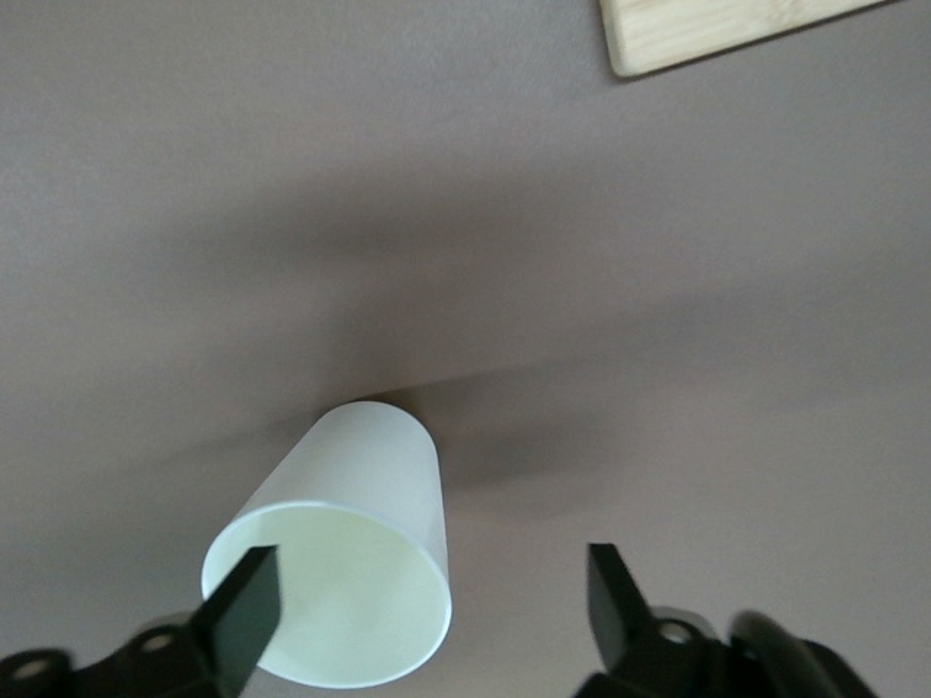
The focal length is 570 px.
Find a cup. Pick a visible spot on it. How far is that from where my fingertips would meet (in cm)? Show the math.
Where the fingertips would meet: pixel (431, 556), depth: about 16.4 cm
Cup: pixel (351, 505), depth: about 16.1 cm
Ahead = object depth - fingertip depth = 16.1 - 16.4 = -0.3 cm
Right of the fingertips: about -2.3 cm
Down from the fingertips: about -1.6 cm
Distance = sqrt(ahead^2 + right^2 + down^2) = sqrt((-0.3)^2 + (-2.3)^2 + (-1.6)^2) = 2.8 cm
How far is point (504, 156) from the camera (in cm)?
19.9
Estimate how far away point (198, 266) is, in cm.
21.7
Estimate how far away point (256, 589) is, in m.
0.14
